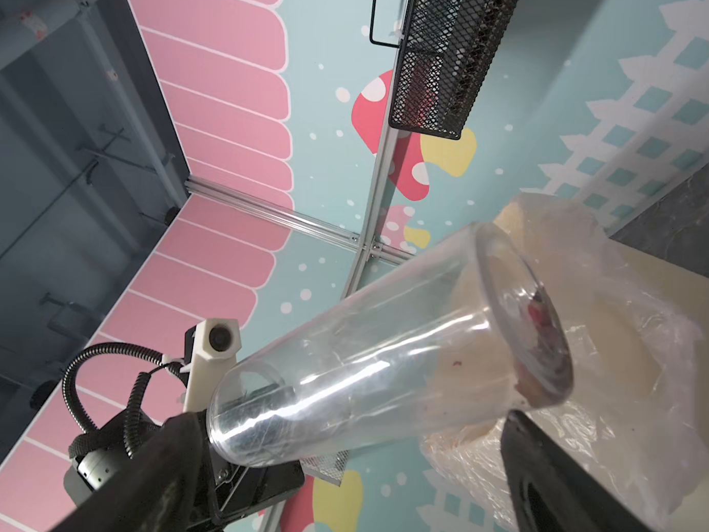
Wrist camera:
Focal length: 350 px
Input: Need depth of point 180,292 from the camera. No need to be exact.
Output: 0.84m, roughly.
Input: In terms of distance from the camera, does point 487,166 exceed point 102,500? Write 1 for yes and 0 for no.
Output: 1
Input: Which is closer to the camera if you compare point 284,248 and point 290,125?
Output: Point 290,125 sits closer.
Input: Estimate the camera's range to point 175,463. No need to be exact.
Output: Looks like 0.08m.
